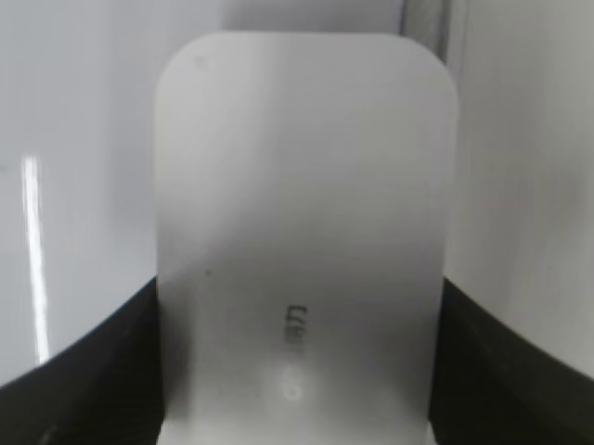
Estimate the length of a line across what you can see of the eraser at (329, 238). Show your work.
Real size ≈ 5.9 cm
Opposite edges: (158, 238), (445, 238)
Size in the image = 445 - 158 = 287 px
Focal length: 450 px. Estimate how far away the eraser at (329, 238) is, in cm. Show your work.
Depth = focal length × real size / size in the image = 450 × 5.9 / 287 = 9.3 cm
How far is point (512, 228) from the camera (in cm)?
15.2
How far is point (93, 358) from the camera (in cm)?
7.8
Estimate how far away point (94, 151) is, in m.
0.150
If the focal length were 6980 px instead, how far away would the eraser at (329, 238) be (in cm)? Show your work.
Depth = focal length × real size / size in the image = 6980 × 5.9 / 287 = 143.5 cm
